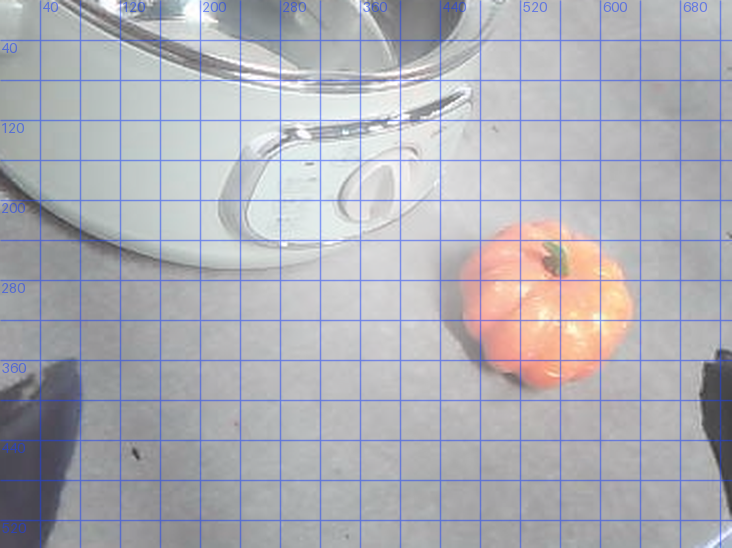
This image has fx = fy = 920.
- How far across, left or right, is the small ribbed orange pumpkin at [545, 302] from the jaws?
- Something like 7.0 centimetres to the right.
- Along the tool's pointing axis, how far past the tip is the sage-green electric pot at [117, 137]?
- 23.1 centimetres along the approach axis.
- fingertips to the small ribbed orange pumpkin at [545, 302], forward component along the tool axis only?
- 27.2 centimetres from the fingertips.
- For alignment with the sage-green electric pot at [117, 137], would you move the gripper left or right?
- Left, no doubt.
